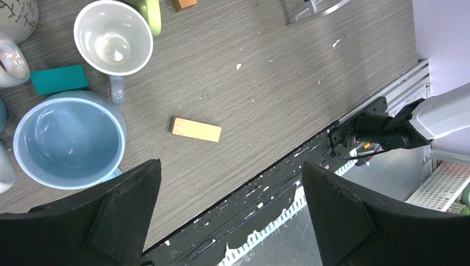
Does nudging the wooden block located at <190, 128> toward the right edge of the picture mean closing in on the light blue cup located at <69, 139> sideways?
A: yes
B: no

B

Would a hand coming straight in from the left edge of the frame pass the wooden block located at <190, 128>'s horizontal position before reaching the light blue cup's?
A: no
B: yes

A

